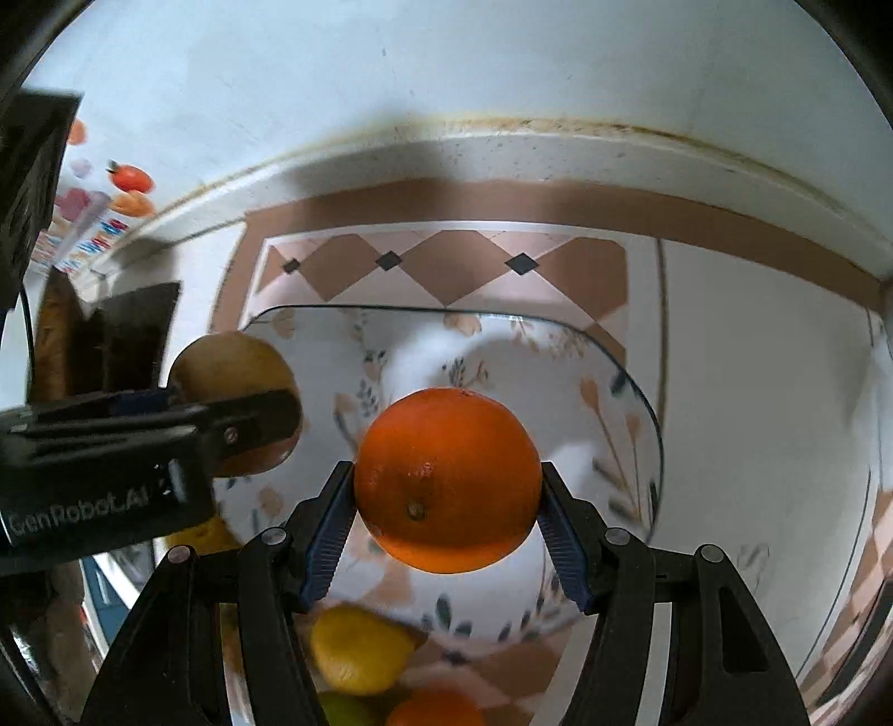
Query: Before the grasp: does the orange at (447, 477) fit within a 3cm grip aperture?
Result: No
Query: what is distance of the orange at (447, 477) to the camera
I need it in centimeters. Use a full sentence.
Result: From the lens, the orange at (447, 477) is about 9cm away.
